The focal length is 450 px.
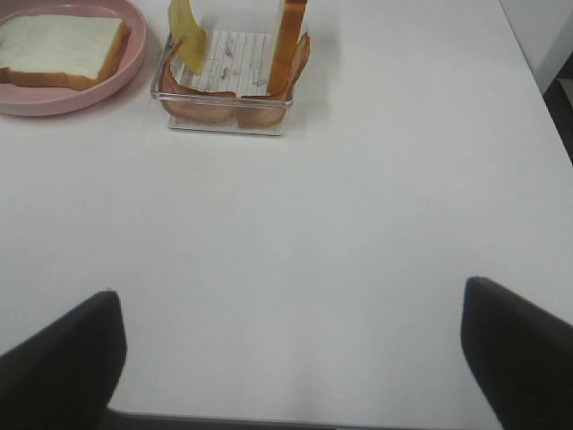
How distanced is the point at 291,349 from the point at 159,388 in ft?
0.306

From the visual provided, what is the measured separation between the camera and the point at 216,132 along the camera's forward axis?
0.448m

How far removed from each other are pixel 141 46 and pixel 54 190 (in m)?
0.182

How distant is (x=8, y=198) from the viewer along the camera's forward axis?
15.29 inches

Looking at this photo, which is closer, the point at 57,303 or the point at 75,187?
the point at 57,303

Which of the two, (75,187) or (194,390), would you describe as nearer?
(194,390)

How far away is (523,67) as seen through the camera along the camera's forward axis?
1.758 feet

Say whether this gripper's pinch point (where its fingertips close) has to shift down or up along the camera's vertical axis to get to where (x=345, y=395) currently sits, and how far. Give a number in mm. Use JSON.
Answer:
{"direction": "down", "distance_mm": 104}

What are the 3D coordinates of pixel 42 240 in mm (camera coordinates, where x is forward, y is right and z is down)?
(366, -197, 34)

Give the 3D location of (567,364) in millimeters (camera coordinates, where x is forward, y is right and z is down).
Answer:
(80, 50, 29)

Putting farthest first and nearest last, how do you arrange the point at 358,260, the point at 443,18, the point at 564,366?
1. the point at 443,18
2. the point at 358,260
3. the point at 564,366

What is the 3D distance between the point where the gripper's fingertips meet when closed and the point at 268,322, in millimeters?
225

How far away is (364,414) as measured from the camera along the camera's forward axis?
30.3 cm

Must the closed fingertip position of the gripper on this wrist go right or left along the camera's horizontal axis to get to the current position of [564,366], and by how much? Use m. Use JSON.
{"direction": "right", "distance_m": 0.050}

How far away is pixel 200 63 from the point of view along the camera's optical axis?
504 mm

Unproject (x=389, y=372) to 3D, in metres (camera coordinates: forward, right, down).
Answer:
(0.320, 0.074, 0.123)

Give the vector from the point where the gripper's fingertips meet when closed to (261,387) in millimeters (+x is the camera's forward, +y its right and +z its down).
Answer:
(189, -17, 98)

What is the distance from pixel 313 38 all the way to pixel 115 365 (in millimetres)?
501

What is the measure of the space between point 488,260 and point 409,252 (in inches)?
2.59

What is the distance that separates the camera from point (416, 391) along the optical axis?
31.3 centimetres

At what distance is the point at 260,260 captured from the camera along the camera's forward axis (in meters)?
0.366

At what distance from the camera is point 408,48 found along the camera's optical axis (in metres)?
0.546

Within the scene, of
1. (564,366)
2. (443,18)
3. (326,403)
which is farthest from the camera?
(443,18)

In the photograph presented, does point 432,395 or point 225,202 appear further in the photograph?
point 225,202

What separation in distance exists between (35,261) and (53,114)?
0.159m

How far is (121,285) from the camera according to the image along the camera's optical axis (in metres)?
0.347

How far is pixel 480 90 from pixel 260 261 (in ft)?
1.071
